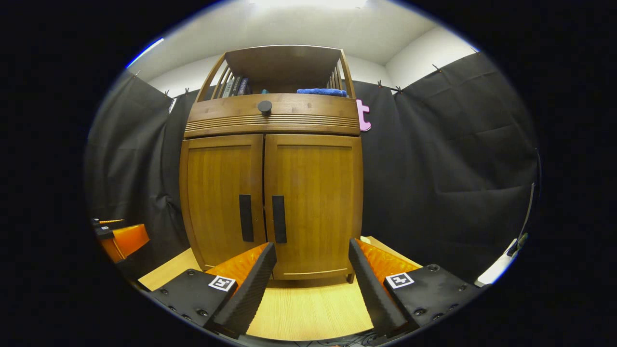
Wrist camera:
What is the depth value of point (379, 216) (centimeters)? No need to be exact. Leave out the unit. 107
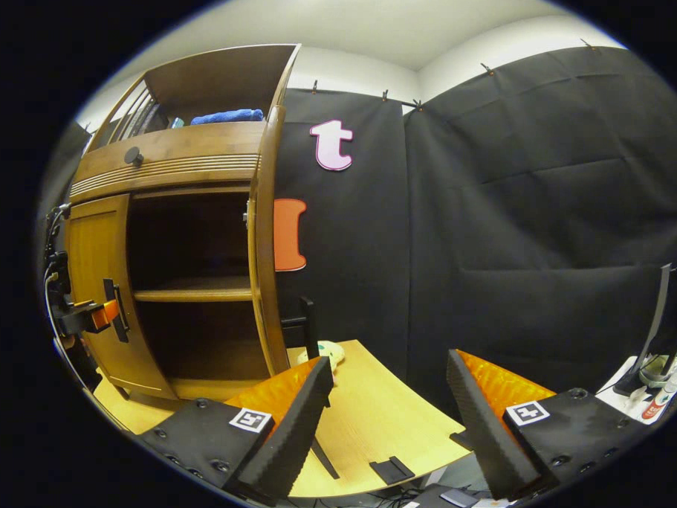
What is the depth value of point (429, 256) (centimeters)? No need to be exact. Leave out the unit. 104
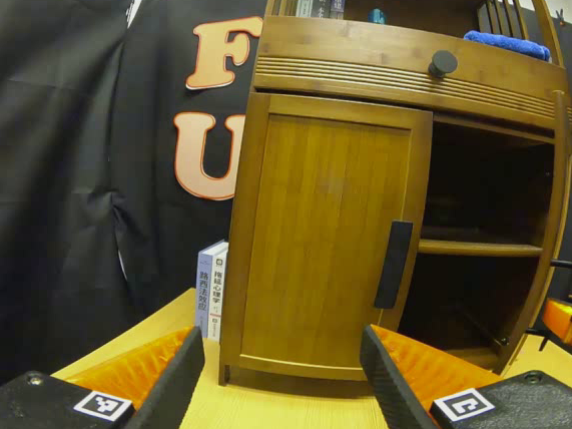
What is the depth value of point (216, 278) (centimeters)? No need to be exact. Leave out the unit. 73
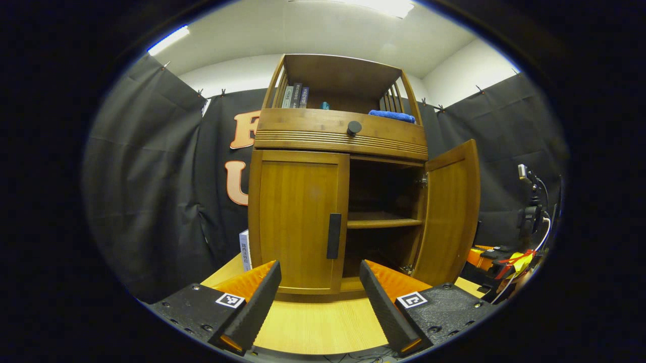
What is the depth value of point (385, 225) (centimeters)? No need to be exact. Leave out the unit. 46
